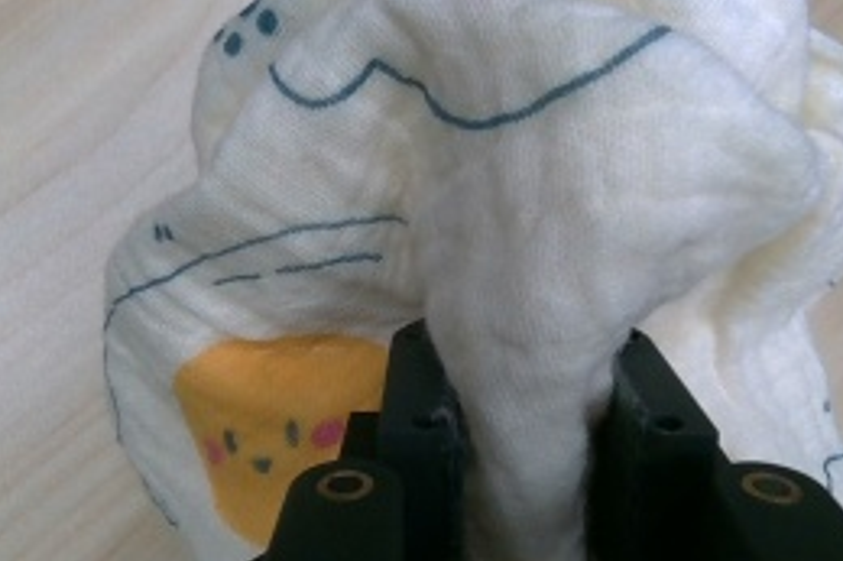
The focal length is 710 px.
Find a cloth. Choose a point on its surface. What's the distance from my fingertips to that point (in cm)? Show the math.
Where the fingertips would meet: at (514, 377), depth ≈ 11.4 cm
Cloth: at (543, 137), depth ≈ 7.7 cm
Ahead = object depth − fingertip depth = 7.7 − 11.4 = -3.7 cm
Right of the fingertips ≈ 0.0 cm
Down from the fingertips ≈ -2.9 cm
Total distance = √(ahead² + right² + down²) = √((-3.7)² + 0.0² + (-2.9)²) = 4.7 cm
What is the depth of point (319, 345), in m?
0.108
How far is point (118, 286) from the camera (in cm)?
11.0
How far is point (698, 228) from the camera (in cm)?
8.3
